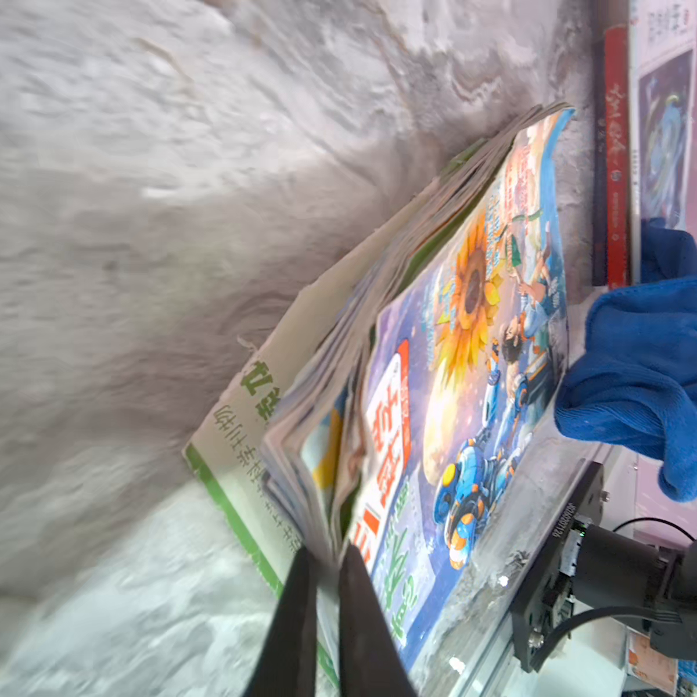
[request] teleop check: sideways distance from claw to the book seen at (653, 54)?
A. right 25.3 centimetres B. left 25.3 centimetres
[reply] A. right 25.3 centimetres
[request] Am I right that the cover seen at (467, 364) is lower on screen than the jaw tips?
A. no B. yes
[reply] A. no
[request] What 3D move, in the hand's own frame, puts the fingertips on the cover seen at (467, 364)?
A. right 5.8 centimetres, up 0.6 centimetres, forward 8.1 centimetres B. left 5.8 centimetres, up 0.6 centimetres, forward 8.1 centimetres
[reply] A. right 5.8 centimetres, up 0.6 centimetres, forward 8.1 centimetres
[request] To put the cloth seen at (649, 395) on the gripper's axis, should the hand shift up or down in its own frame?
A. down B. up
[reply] A. down
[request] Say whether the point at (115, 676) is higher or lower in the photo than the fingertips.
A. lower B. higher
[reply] A. lower
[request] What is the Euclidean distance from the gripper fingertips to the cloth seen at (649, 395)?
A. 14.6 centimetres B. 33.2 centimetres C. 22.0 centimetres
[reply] C. 22.0 centimetres
